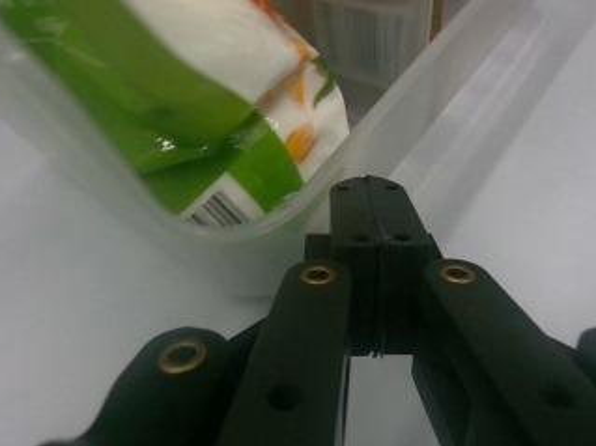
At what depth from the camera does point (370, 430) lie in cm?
10.5

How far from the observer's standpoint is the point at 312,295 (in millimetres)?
68

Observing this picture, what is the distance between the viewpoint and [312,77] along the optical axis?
106mm

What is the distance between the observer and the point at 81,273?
143 millimetres

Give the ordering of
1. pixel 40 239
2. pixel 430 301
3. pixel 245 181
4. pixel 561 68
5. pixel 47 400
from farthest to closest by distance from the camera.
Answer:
pixel 561 68
pixel 40 239
pixel 47 400
pixel 245 181
pixel 430 301

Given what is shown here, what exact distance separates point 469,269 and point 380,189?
0.113ft

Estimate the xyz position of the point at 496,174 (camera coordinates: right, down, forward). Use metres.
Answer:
(0.075, -0.018, 0.146)

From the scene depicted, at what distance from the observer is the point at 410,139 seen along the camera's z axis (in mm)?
150

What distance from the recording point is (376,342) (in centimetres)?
8.4

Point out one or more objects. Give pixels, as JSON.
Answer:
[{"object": "clear plastic bin", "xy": [249, 245]}]

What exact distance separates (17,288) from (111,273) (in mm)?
30

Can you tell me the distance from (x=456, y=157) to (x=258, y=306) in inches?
3.69

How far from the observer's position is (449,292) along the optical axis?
68 mm

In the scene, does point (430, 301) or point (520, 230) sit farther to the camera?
point (520, 230)

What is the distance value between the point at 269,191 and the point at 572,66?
0.546 ft

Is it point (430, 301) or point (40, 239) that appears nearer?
point (430, 301)

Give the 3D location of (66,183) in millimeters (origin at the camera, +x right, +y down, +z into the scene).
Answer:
(-89, -15, 166)

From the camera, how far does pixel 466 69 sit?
0.546ft
